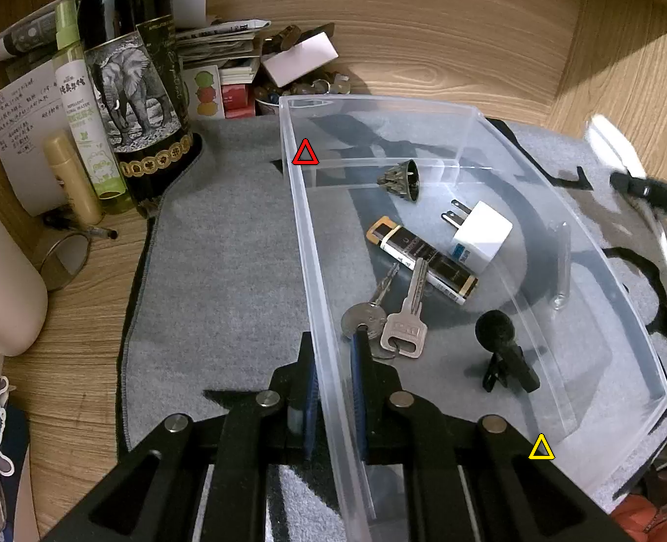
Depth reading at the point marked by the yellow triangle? about 121 millimetres
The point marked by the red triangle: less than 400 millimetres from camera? yep
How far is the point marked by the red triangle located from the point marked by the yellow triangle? about 258 millimetres
